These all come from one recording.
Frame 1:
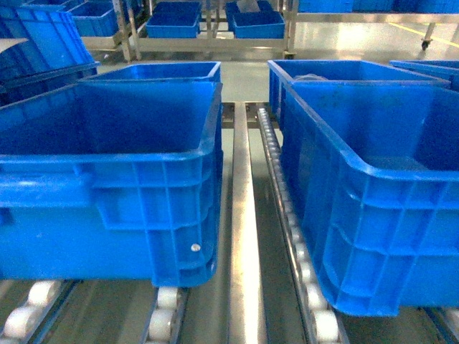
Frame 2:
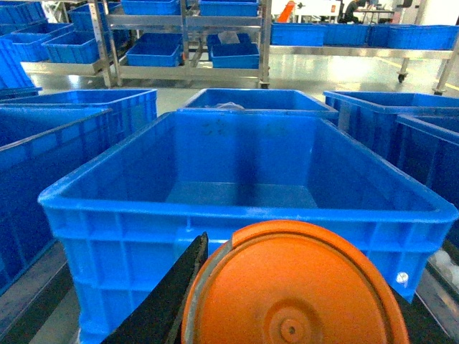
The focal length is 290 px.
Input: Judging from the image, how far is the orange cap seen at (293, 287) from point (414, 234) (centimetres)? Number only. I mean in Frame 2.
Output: 19.5
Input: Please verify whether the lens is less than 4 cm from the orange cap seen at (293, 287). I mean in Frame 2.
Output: nope
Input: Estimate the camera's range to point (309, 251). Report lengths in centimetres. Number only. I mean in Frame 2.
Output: 6.9
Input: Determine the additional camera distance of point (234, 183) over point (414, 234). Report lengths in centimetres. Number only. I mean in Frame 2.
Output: 42.4
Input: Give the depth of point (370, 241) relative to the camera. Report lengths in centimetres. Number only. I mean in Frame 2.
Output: 21.1
